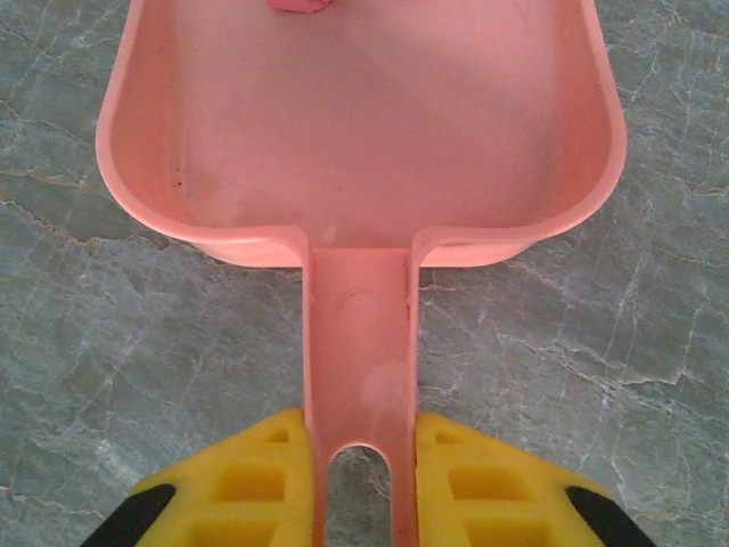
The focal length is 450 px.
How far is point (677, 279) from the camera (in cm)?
13.6
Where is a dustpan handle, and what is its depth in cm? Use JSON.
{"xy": [360, 291], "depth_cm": 9.4}
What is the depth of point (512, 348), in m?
0.132
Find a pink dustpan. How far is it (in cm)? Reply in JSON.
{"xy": [360, 143], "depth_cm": 14.2}
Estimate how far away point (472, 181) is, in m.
0.138
